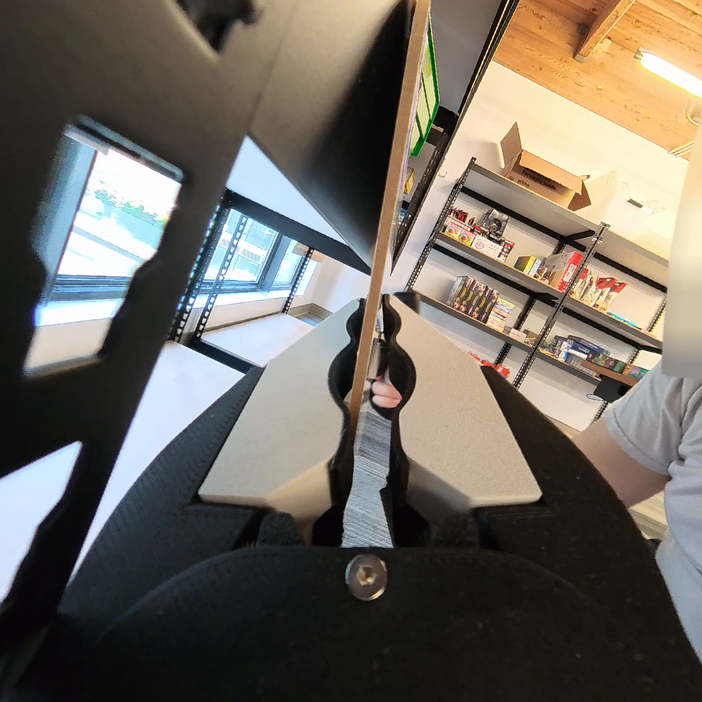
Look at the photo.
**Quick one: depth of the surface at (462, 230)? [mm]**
Approximately 2841 millimeters.

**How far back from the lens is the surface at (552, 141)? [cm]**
The depth is 311.7 centimeters.

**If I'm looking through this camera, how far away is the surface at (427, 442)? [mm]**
That's 74 millimeters.

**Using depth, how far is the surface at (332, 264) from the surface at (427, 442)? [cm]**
That's roughly 354.2 centimeters.

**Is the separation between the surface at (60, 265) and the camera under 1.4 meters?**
yes

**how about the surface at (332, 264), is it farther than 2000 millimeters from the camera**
yes

